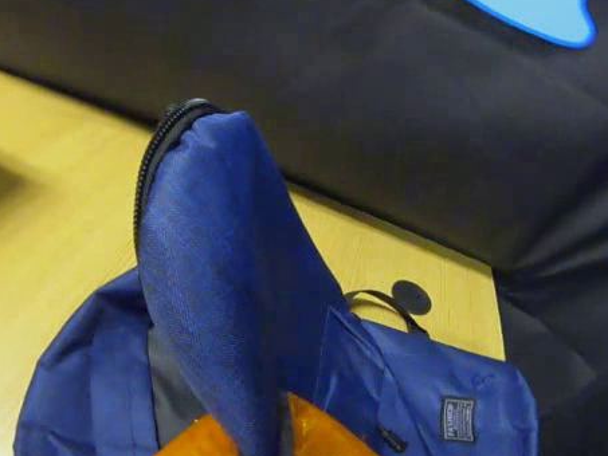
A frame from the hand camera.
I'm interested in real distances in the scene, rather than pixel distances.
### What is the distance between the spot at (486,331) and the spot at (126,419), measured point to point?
42.0cm

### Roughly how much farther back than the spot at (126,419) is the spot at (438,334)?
22.3cm

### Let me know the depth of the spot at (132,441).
21.7cm

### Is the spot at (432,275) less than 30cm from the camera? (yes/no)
no

